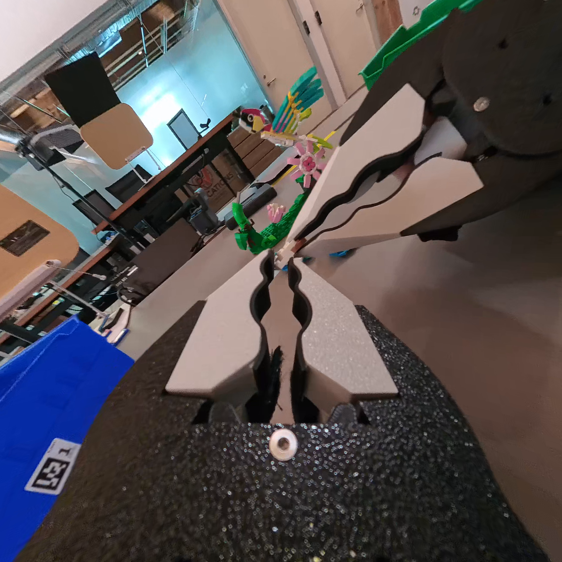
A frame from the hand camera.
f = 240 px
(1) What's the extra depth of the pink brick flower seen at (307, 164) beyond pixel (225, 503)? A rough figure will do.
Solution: 12 inches.
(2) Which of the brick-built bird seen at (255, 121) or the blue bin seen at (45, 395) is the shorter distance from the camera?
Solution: The blue bin.
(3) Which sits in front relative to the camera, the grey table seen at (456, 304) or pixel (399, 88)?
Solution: Pixel (399, 88).
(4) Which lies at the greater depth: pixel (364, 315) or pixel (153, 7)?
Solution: Pixel (153, 7).
